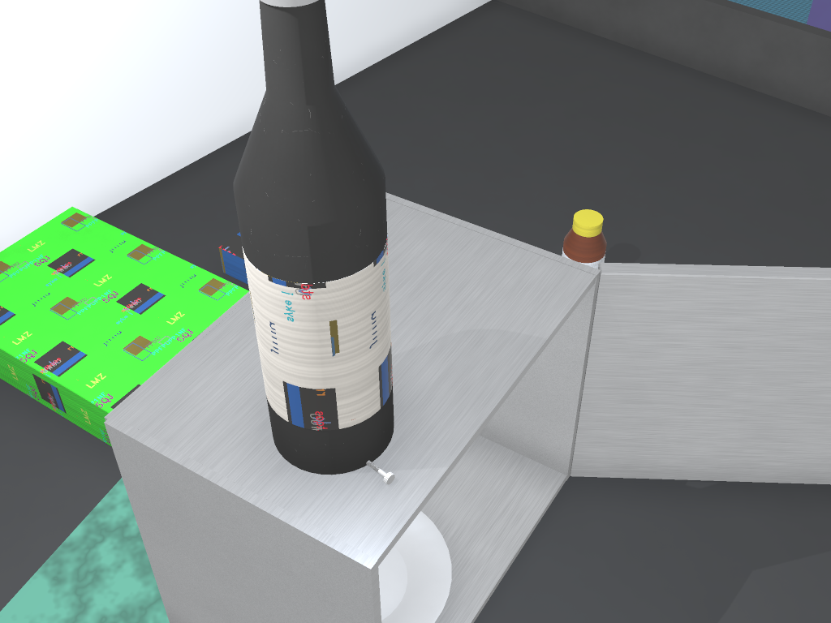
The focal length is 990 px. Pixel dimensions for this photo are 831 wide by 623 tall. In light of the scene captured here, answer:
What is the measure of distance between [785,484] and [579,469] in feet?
0.605

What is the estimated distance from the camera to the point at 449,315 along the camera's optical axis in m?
0.697

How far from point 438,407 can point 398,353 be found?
5.7 cm

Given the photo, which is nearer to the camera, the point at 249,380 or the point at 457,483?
the point at 249,380

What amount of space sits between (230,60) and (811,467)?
83.0 cm

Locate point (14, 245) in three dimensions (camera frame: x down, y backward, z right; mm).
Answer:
(-71, -1060, -429)

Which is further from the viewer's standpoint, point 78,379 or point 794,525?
point 78,379

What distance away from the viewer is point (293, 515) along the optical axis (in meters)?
0.570

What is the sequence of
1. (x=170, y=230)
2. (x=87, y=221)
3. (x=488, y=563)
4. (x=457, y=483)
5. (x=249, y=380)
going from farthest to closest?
(x=170, y=230) → (x=87, y=221) → (x=457, y=483) → (x=488, y=563) → (x=249, y=380)

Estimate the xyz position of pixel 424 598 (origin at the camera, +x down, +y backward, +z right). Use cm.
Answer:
(22.6, -78.0, 0.7)

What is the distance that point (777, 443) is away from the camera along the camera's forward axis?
33.27 inches

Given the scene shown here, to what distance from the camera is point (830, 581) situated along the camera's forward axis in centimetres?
80.9

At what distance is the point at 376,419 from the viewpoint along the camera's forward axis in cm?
57.9

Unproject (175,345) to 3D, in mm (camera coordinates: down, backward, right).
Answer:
(33, -942, -228)

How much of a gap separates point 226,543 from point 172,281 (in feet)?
1.444

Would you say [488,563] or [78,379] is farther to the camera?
[78,379]

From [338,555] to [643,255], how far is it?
26.71 inches

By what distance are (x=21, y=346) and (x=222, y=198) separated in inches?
13.88

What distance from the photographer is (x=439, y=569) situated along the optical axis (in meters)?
0.797

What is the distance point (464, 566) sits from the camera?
0.814 metres

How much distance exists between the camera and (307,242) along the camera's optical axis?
1.559 ft

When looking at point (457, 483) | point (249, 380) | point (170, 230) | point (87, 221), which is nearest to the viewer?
point (249, 380)

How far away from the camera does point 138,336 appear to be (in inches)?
37.50
